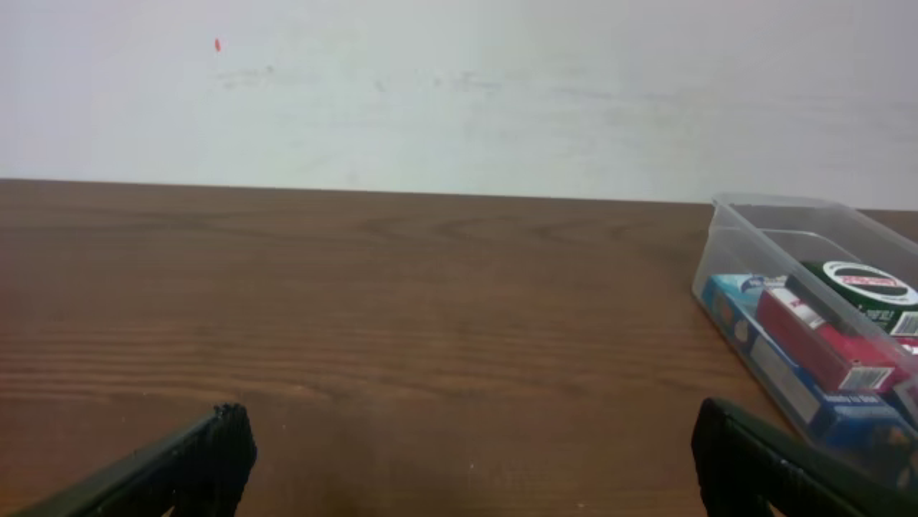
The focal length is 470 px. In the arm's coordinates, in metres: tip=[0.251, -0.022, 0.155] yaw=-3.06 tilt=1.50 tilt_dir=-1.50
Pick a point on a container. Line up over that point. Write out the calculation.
Container: pixel (834, 368)
Spot straight below the gripper: below the image
Offset right in the image ≈ 0.255 m
Offset up in the image ≈ 0.160 m
Image right, in the arm's axes = (cos(yaw), sin(yaw)) = (cos(-3.06), sin(-3.06)) = (-0.997, -0.082)
Image up, in the arm's axes = (-sin(yaw), cos(yaw)) = (0.082, -0.997)
Move = offset right × image right + offset up × image up = 0.255 × (-0.997, -0.082) + 0.160 × (0.082, -0.997) = (-0.241, -0.180) m
New position = tip + move = (0.251, -0.022) + (-0.241, -0.180) = (0.010, -0.202) m
Length of the move = √((-0.241)² + (-0.180)²) = 0.301 m
Lined up before moving (within 0.02 m)? 0.301 ≥ 0.02, so no
